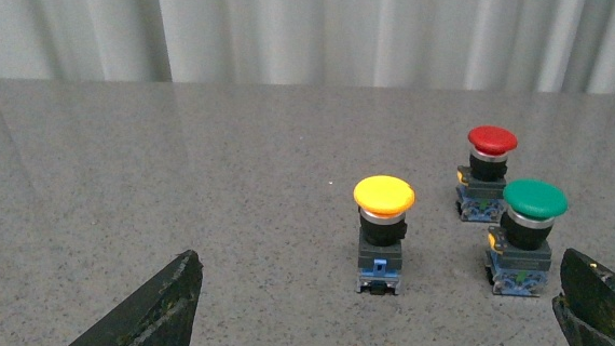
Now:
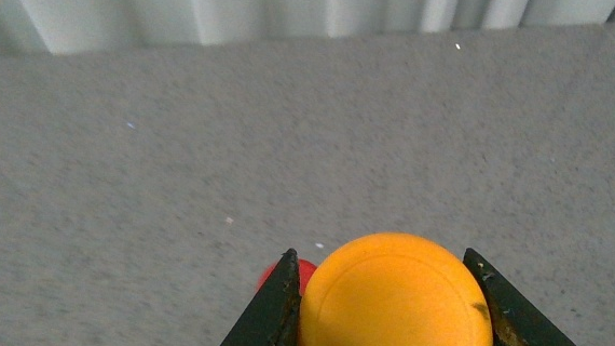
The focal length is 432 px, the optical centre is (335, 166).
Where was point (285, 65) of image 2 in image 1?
[436, 99]
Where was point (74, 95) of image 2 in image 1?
[291, 103]
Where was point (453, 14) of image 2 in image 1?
[564, 77]
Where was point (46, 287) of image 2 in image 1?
[293, 175]
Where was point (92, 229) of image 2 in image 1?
[318, 155]
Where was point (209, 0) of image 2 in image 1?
[388, 52]
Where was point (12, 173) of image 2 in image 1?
[258, 130]
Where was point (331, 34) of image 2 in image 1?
[468, 87]
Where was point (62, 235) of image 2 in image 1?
[298, 156]
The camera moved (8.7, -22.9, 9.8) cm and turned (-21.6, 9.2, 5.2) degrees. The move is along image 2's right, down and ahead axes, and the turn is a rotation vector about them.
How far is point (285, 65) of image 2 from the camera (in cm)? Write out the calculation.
Same point in image 1: (436, 99)
Lens distortion: small
Without the rotation = (436, 99) rotated by (21.6, -9.2, -5.2) degrees = (358, -91)
Disparity in y = -91 − 65 = -156 px
Pixels from centre = -91 − 166 = -257 px
Depth = (focal length × move down − pixels from centre × move ahead) / disparity = (432 × (-22.9) − (-257) × 9.8) / (-156) = (-9892.8 − (-2518.6)) / (-156) = -7374.2 / (-156) = 47.3 cm
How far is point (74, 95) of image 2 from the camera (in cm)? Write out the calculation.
Same point in image 1: (291, 103)
Lens distortion: small
Without the rotation = (291, 103) rotated by (21.6, -9.2, -5.2) degrees = (192, -79)
Disparity in y = -79 − 95 = -174 px
Pixels from centre = -79 − 166 = -245 px
Depth = (focal length × move down − pixels from centre × move ahead) / disparity = (432 × (-22.9) − (-245) × 9.8) / (-174) = (-9892.8 − (-2401)) / (-174) = -7491.8 / (-174) = 43.1 cm
